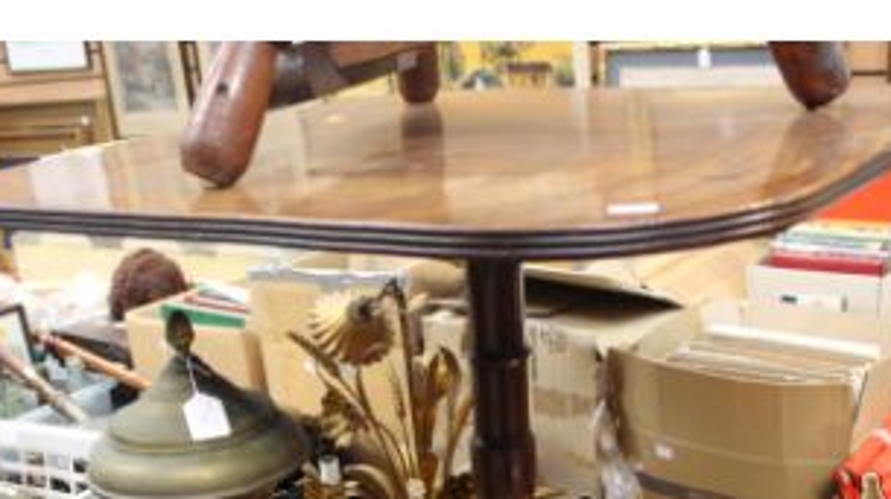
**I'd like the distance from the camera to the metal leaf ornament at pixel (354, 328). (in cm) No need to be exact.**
Looks like 213 centimeters.

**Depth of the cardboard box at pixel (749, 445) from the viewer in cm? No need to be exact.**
It's roughly 230 centimeters from the lens.

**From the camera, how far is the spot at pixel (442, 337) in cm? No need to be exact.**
249 centimeters.

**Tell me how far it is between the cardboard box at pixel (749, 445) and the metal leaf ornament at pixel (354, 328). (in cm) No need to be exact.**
About 55 centimeters apart.

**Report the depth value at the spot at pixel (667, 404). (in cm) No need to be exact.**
About 234 centimeters.

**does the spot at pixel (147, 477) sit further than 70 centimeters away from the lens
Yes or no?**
yes

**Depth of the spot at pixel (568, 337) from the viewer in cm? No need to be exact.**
It's 241 centimeters away.

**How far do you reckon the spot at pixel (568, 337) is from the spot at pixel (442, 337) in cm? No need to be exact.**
Straight line: 19 centimeters.

